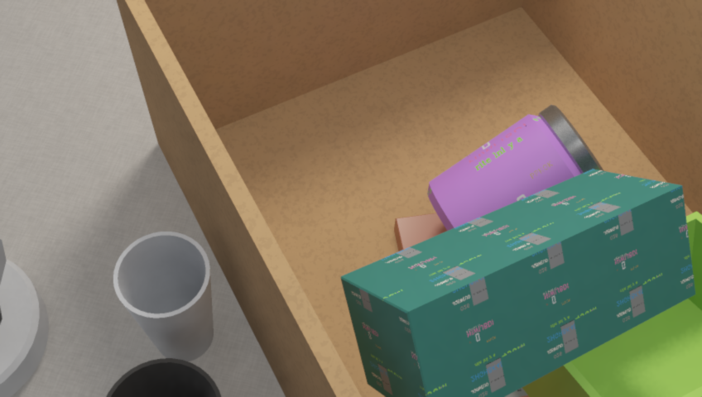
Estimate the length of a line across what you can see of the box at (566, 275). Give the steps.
True span: about 20.7 cm
Edge pixels: (362, 362), (686, 224)
Span in the image = sqrt((686 - 362)^2 + (362 - 224)^2) = 352 px
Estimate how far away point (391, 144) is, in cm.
79.1
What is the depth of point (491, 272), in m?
0.450
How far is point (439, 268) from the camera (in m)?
0.470
